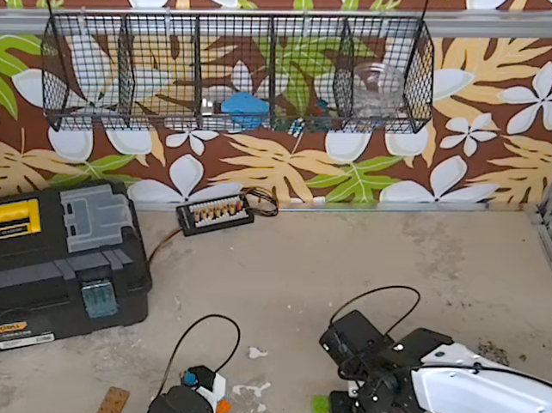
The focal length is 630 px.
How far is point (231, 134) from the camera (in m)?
1.144
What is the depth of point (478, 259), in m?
1.162
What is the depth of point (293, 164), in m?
1.202
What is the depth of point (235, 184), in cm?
123.9
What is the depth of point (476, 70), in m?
1.039
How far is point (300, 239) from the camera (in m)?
1.190
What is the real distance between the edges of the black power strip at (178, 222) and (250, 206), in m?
0.143
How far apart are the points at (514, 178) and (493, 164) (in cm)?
6.5
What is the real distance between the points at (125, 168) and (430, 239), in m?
0.594
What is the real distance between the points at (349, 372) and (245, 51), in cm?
52.4
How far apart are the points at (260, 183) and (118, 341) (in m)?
0.423
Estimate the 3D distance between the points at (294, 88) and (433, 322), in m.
0.457
